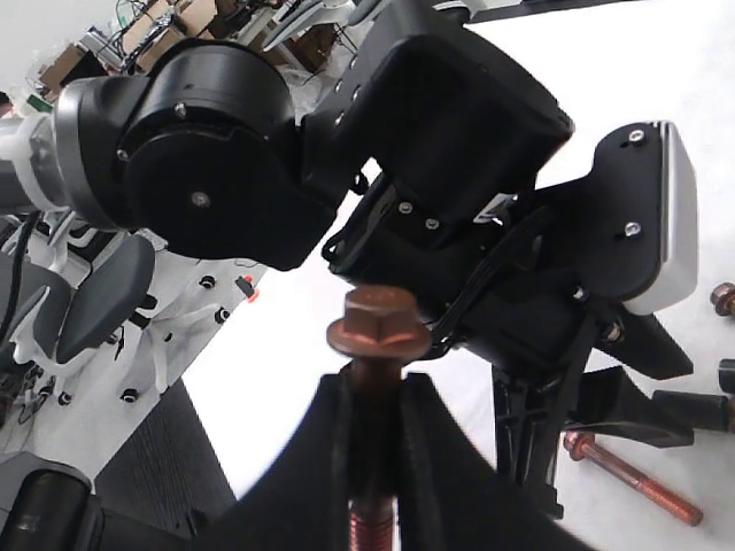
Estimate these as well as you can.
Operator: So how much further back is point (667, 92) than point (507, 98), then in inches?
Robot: Approximately 11in
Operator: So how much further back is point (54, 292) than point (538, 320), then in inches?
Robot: Approximately 71in
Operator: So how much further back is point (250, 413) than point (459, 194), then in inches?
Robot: Approximately 15in
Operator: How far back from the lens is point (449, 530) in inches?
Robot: Approximately 3in
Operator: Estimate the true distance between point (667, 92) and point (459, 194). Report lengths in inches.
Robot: Approximately 14in
